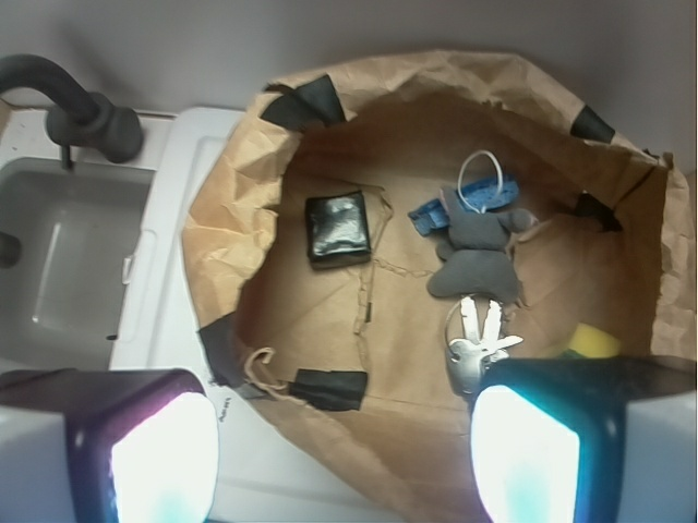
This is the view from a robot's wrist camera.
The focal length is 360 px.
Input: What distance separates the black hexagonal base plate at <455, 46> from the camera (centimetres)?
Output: Not in frame
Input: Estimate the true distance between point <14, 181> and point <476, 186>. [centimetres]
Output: 39.5 centimeters
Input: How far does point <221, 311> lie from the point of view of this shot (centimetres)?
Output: 13.3 centimeters
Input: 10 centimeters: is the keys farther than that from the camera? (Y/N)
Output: Y
